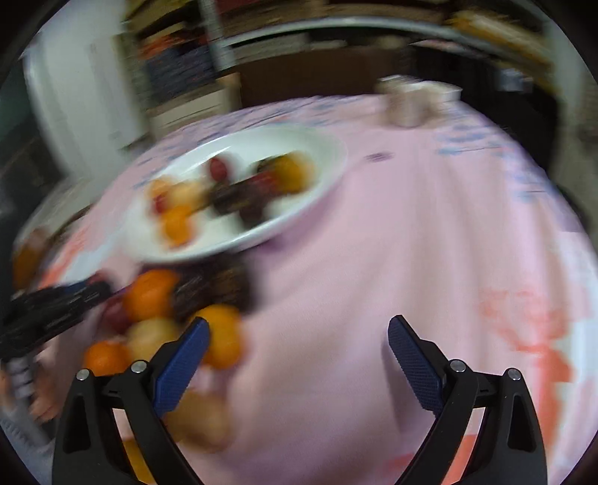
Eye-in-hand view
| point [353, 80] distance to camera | 32.2 inches |
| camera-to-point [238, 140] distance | 12.1 inches |
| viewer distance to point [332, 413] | 4.1 inches |
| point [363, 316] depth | 5.5 inches |
